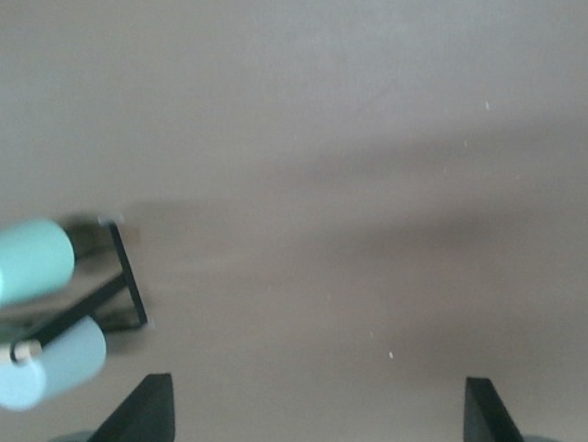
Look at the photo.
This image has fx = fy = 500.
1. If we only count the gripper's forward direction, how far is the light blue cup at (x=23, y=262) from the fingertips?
27.5 centimeters
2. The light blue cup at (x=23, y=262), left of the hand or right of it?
Left
